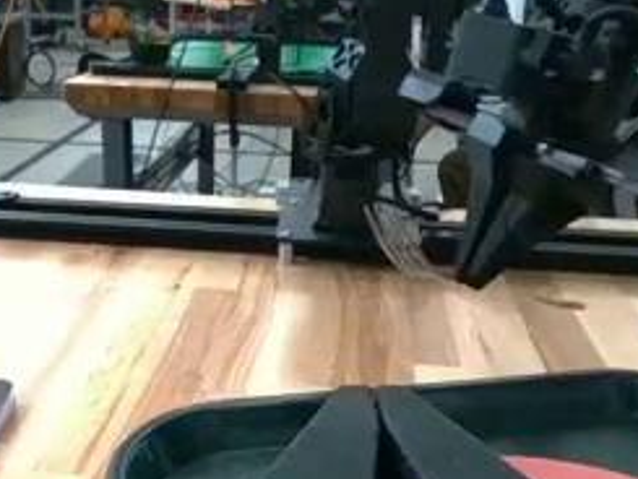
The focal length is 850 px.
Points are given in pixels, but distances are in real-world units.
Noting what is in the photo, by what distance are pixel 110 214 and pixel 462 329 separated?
0.367 metres

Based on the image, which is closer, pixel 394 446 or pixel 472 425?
pixel 394 446

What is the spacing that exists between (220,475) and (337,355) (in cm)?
16.4

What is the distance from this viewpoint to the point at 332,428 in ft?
0.296

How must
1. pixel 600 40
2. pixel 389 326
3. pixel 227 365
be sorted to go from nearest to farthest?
pixel 600 40 → pixel 227 365 → pixel 389 326

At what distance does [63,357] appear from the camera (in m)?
0.546

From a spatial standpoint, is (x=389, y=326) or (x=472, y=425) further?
(x=389, y=326)

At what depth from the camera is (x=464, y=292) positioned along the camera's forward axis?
694 mm

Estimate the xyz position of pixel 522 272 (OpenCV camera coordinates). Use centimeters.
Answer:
(18.0, 3.0, 75.2)

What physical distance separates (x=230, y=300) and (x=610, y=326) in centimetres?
29.1

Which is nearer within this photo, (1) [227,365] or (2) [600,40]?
(2) [600,40]

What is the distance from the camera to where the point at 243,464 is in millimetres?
436

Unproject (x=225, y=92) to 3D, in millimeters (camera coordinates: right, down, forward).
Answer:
(-190, -295, 1719)

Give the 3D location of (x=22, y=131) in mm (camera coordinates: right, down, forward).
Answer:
(-1640, -593, 4650)

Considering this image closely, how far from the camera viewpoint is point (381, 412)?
96mm

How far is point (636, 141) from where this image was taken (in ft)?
1.326

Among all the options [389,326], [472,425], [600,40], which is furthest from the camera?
[389,326]

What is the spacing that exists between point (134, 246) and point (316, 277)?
17.7 cm

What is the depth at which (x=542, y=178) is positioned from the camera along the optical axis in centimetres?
43.5

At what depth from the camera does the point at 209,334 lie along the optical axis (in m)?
0.590

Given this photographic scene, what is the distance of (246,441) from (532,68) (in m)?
0.240

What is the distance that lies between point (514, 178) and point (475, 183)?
0.89 inches

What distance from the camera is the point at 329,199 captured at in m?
0.749
